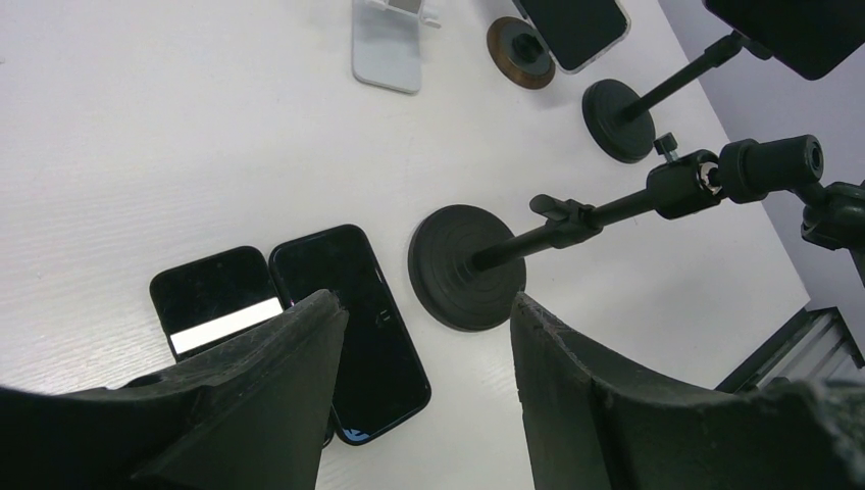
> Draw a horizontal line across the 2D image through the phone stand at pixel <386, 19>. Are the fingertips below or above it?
Below.
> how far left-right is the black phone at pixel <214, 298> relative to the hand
Left by 14.3 centimetres.
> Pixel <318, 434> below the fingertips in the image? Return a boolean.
True.
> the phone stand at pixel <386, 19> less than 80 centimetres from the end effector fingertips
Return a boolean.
True
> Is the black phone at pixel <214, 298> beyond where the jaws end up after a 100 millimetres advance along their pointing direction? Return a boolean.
False
